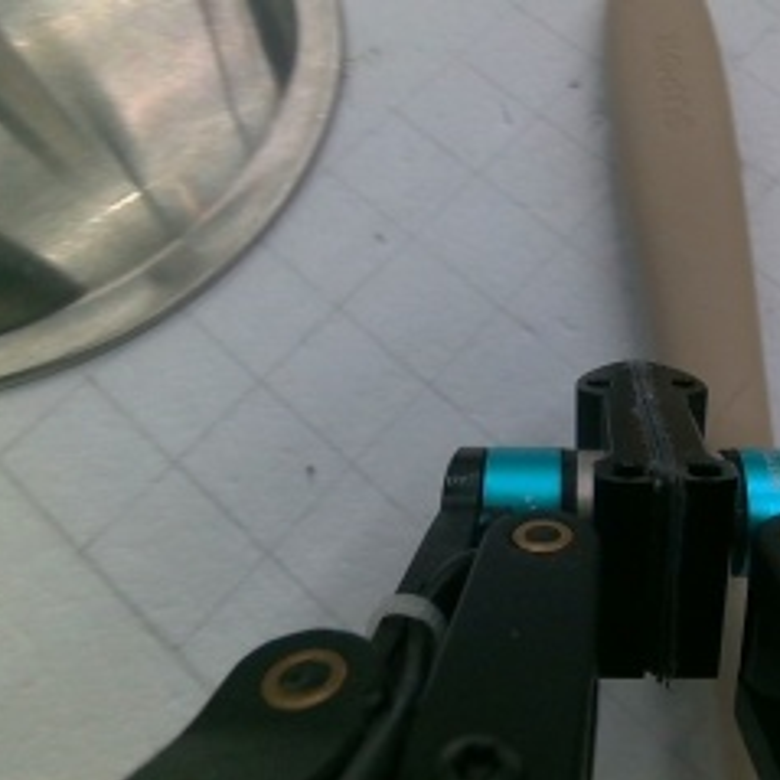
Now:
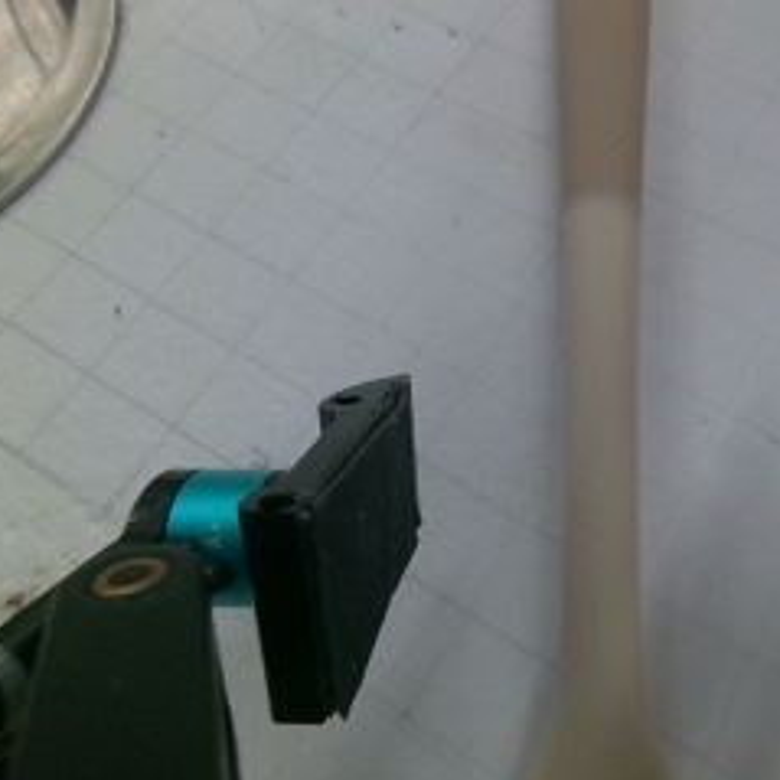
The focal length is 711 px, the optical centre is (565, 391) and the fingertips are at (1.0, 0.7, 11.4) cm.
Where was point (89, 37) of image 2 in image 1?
[309, 97]
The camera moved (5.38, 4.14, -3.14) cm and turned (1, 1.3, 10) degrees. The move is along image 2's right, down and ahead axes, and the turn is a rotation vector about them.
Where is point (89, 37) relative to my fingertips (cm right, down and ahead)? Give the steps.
Match in image 1: (309, 97)
Lens distortion: small
Without the rotation = (309, 97) rotated by (-1, -1.3, -10) degrees = (246, 159)
Parallax in x = 246 - 89 = 157 px
Pixels from centre = 246 - 565 = -319 px
Depth = (focal length × move right - pixels from centre × move ahead) / parallax = (711 × 5.38 - (-319) × (-3.14)) / 157 = (3825.18 - 1001.66) / 157 = 2823.52 / 157 = 18.0 cm
Right of the camera ≈ -12.2 cm
Down from the camera ≈ -9.1 cm
Offset = (right, down, depth) - fingertips = (-12.2, -9.1, 18.0) - (1.0, 0.7, 11.4) = (-13.2, -9.8, 6.6) cm
If I closed now, would that point be between the fingertips? no
